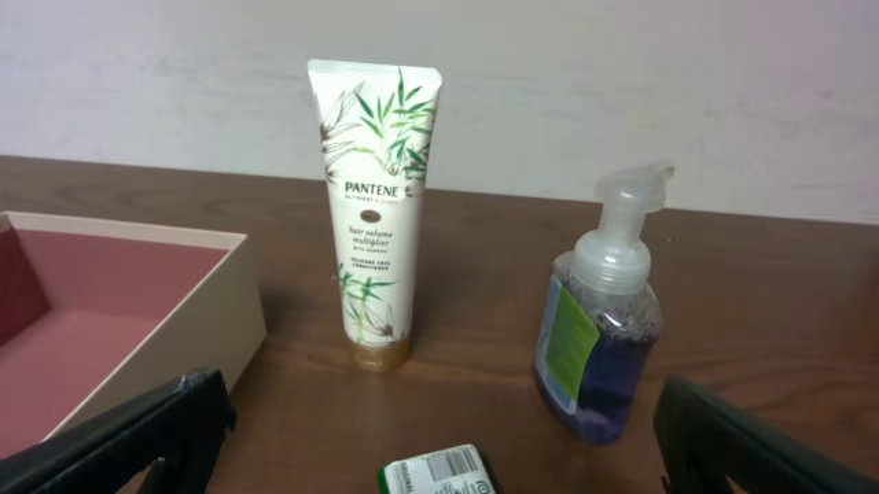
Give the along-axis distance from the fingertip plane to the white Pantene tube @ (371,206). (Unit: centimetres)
18cm

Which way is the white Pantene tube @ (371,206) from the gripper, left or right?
Left

